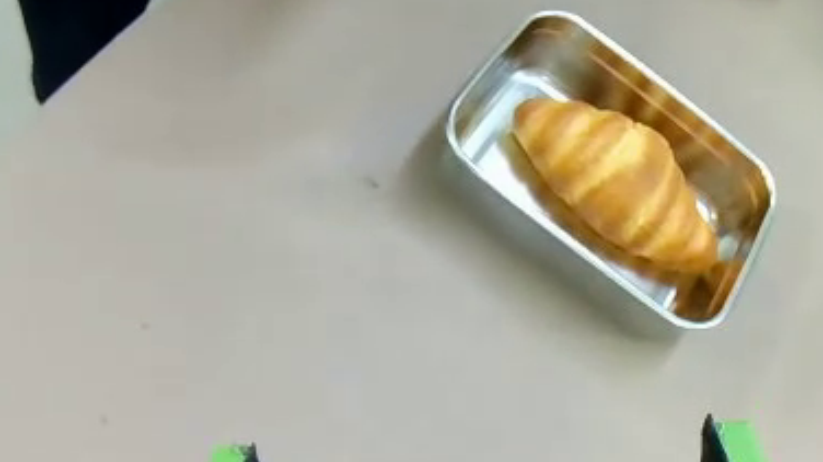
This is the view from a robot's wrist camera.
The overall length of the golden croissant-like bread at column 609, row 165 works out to 141 millimeters.
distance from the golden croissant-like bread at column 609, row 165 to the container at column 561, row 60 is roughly 74 millimeters
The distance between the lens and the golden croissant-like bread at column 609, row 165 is 438 millimeters.
